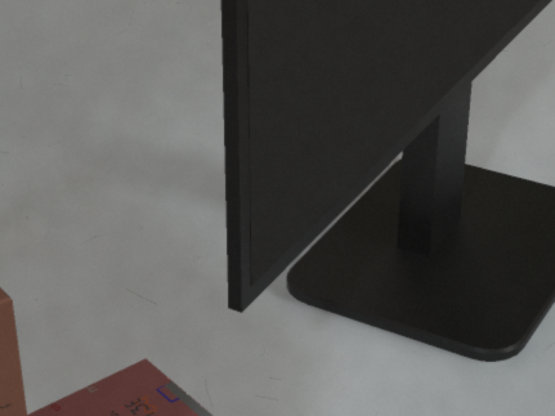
Input: Estimate the camera's range to pixel (515, 151). I need it in centimeters. Roughly is fine. Return JSON.
Output: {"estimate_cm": 108}
Input: Estimate, in the real 3D scene, the distance from pixel (245, 129) to pixel (501, 36). I need it in centimeters. Roughly is fine. Return JSON.
Output: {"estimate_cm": 35}
Input: what is distance of pixel (406, 402) to the camera
I need it in centimeters. Roughly is fine. Return JSON.
Output: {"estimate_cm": 81}
Input: What's the distance from my viewpoint to the monitor at pixel (366, 70)? I need it in centimeters. Roughly is fine. Return JSON.
Output: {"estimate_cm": 72}
Input: Is the distance from the camera to pixel (540, 217) smaller than the distance from the camera to pixel (245, 129)? Return JSON.
Output: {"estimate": false}
